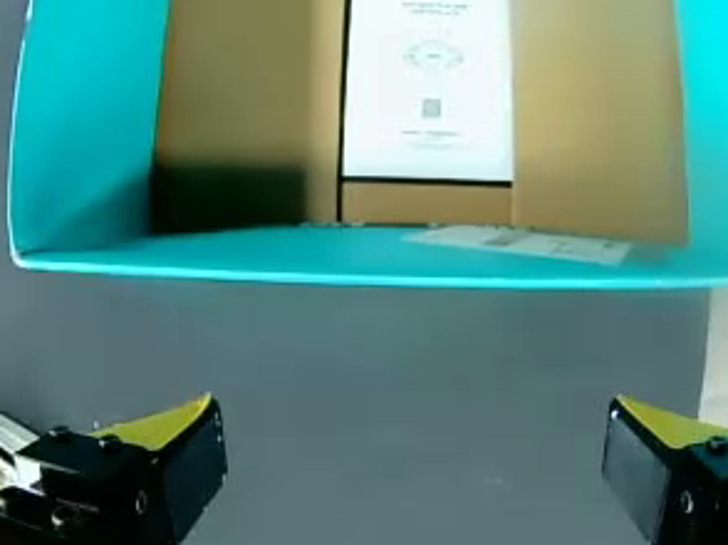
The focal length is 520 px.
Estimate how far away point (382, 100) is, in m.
0.35
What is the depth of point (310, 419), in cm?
35.1
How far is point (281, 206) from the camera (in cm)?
34.5
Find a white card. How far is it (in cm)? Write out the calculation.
Pixel: (429, 115)
Edge pixels: (345, 65), (508, 71)
Span in the image = √((508 - 345)² + (71 - 65)²) = 163 px
Physical span ≈ 11.3 cm
Distance = focal length × physical span / span in the image = 520 × 11.3 / 163 = 36.0 cm
